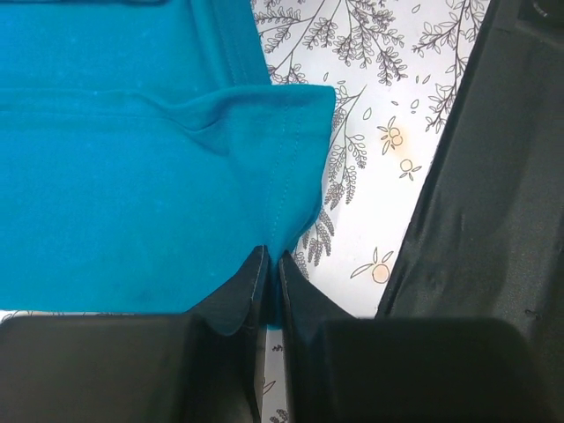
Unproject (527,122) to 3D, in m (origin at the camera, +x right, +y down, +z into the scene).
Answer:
(0.121, -0.044, 0.164)

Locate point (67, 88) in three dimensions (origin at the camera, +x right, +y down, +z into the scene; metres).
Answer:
(-0.100, -0.061, 0.165)

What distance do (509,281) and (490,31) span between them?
4.81 inches

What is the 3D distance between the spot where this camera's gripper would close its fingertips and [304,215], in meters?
0.023

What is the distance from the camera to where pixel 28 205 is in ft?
0.529

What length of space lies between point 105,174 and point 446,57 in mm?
174

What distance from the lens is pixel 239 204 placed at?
154mm

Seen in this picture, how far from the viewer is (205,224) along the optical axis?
0.155 meters

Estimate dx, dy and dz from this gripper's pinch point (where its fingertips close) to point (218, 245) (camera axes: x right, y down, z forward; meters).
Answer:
(-0.024, -0.004, 0.005)

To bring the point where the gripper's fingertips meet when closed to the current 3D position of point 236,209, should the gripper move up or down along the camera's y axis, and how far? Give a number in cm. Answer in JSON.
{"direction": "up", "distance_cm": 2.0}

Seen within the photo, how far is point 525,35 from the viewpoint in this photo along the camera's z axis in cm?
16.9

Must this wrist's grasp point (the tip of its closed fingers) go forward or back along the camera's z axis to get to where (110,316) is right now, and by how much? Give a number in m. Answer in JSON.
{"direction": "back", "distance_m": 0.116}

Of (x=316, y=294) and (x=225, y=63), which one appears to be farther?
(x=225, y=63)

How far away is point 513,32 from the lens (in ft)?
0.556

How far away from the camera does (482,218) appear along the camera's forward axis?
159 mm

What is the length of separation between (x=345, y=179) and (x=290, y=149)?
0.030 meters

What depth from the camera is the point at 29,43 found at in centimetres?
16.8

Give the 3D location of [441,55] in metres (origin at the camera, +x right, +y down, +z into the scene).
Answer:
(0.082, -0.078, 0.168)

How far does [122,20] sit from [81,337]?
0.182 meters

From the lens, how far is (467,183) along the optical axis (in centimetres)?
16.1

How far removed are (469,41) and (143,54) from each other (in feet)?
0.524

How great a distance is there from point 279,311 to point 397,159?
8.9cm

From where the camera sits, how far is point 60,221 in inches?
6.30

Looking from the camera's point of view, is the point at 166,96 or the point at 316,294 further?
the point at 166,96
